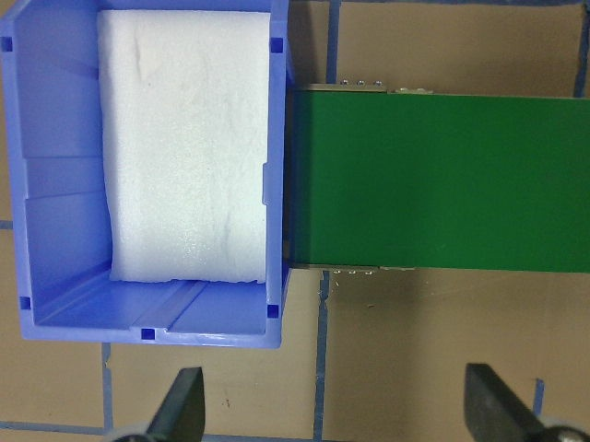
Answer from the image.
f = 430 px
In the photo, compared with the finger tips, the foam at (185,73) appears higher.
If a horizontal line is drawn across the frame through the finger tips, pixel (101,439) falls below it.
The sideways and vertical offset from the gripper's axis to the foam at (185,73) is 116 millimeters left and 170 millimeters up.
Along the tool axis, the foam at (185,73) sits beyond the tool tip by 253 millimeters.
